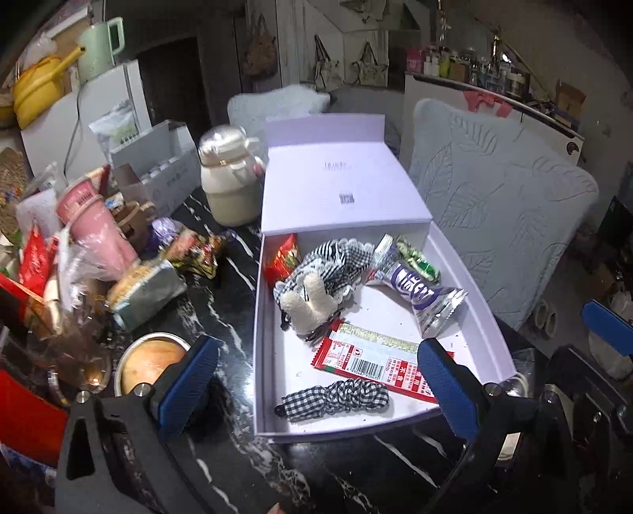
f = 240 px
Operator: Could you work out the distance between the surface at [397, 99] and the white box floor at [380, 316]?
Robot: 202.0 centimeters.
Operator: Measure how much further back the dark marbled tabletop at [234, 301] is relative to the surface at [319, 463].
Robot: 13.1 centimeters.
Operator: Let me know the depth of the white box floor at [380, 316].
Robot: 26.2 centimeters.
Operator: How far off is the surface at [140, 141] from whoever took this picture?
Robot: 37.2 centimeters.
